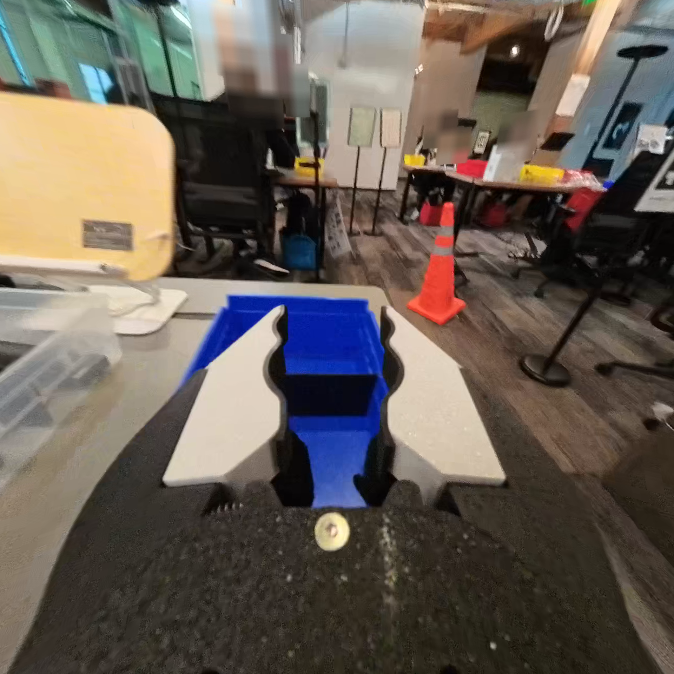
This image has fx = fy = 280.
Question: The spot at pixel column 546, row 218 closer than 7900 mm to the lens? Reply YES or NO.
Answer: YES

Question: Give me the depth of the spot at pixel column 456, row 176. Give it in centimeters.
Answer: Around 247.4 cm

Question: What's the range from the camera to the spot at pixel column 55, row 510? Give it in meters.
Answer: Around 0.264 m

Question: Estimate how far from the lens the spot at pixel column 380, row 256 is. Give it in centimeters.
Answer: Around 289.9 cm

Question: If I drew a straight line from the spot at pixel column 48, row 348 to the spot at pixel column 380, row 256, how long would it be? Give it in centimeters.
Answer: Around 282.8 cm

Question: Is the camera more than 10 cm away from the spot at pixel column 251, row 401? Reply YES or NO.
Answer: NO

